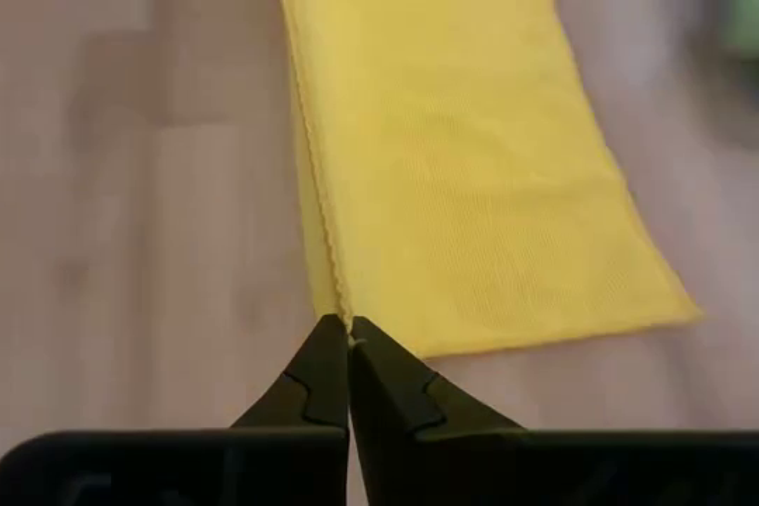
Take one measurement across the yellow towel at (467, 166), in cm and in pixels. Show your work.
Physical size ≈ 17.8 cm
Opposite edges: (301, 183), (609, 153)
Size in pixels = √((609 - 301)² + (183 - 153)²) = 309 px
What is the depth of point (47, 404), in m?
0.21
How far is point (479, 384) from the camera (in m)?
0.22
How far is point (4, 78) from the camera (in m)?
0.27
